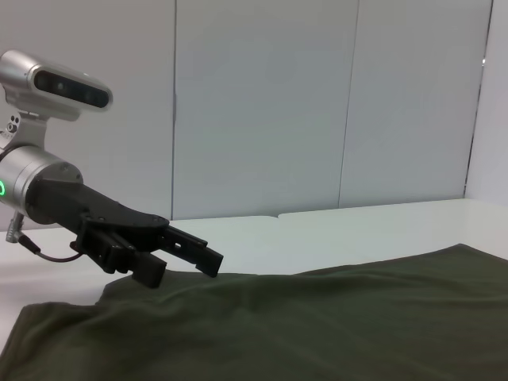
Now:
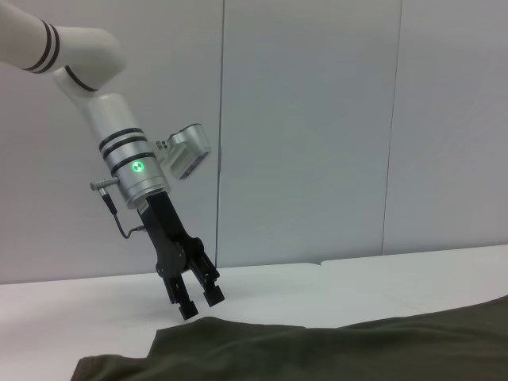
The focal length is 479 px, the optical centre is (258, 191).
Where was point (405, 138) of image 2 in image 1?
[364, 92]
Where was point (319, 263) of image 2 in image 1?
[276, 216]
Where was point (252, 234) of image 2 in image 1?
[208, 186]
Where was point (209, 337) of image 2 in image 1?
[161, 285]
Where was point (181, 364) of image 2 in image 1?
[131, 310]
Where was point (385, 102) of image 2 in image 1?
[345, 54]
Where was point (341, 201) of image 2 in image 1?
[299, 154]
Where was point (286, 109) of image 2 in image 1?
[245, 58]
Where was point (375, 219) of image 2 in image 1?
[333, 173]
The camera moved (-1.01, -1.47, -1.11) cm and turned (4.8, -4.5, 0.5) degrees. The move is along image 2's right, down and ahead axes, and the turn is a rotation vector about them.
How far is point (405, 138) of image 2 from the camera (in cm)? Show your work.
Same point in image 1: (364, 92)
Lens distortion: small
Without the rotation = (364, 92) rotated by (-4.8, 4.5, -0.5) degrees = (402, 131)
Parallax in y = 131 − 138 = -7 px, too small to triangulate
Depth by eye ≈ 106.4 cm
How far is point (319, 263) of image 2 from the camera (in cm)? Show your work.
Same point in image 1: (276, 216)
Lens distortion: small
Without the rotation = (276, 216) rotated by (-4.8, 4.5, -0.5) degrees = (315, 256)
Parallax in y = 256 − 263 = -7 px, too small to triangulate
Depth by eye ≈ 100.3 cm
